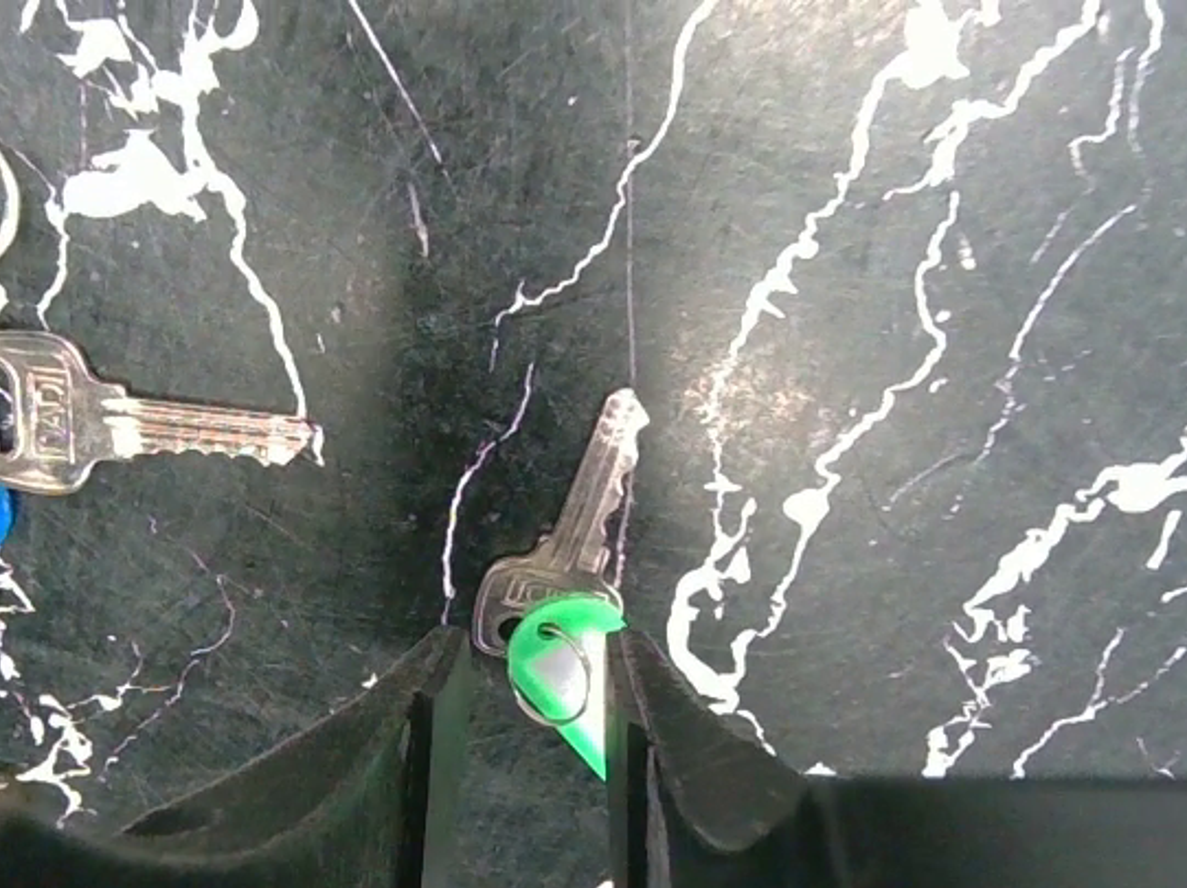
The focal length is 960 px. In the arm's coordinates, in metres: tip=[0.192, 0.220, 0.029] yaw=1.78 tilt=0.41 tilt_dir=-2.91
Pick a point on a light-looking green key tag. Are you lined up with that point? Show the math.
Light-looking green key tag: at (556, 645)
Going straight down, the gripper lands at: (534, 604)
Offset right in the picture: about 0.003 m
Offset up in the picture: about -0.008 m
Picture right, in the arm's axes = (cos(yaw), sin(yaw)) = (cos(1.78), sin(1.78)) = (-0.208, 0.978)
Picture up, in the arm's axes = (-sin(yaw), cos(yaw)) = (-0.978, -0.208)
Move = offset right * picture right + offset up * picture up = 0.003 * (-0.208, 0.978) + (-0.008) * (-0.978, -0.208) = (0.007, 0.005) m
Target = tip + move = (0.192, 0.220) + (0.007, 0.005) = (0.199, 0.225) m
Length of the move = sqrt(0.007^2 + 0.005^2) = 0.009 m
Lined up (within 0.02 m)? 0.009 < 0.02, so yes
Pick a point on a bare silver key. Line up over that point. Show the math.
Bare silver key: at (84, 426)
Going straight down, the gripper lands at: (534, 604)
Offset right in the picture: about -0.070 m
Offset up in the picture: about 0.032 m
Picture right, in the arm's axes = (cos(yaw), sin(yaw)) = (cos(1.78), sin(1.78)) = (-0.208, 0.978)
Picture up, in the arm's axes = (-sin(yaw), cos(yaw)) = (-0.978, -0.208)
Move = offset right * picture right + offset up * picture up = -0.070 * (-0.208, 0.978) + 0.032 * (-0.978, -0.208) = (-0.017, -0.075) m
Target = tip + move = (0.192, 0.220) + (-0.017, -0.075) = (0.175, 0.145) m
Length of the move = sqrt((-0.017)^2 + (-0.075)^2) = 0.077 m
Lined up to begin with (within 0.02 m)? 0.077 >= 0.02, so no
